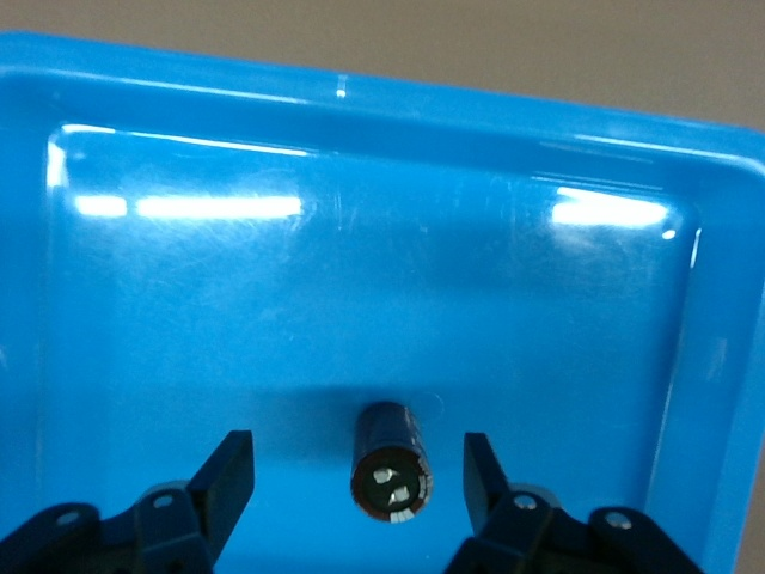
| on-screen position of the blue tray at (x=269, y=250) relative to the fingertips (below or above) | above |
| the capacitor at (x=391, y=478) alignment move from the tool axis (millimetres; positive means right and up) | 12, -3 |
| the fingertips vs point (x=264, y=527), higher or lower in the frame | higher |
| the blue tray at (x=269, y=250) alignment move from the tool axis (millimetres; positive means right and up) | -40, 77 |
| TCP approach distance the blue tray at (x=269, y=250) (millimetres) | 42 |
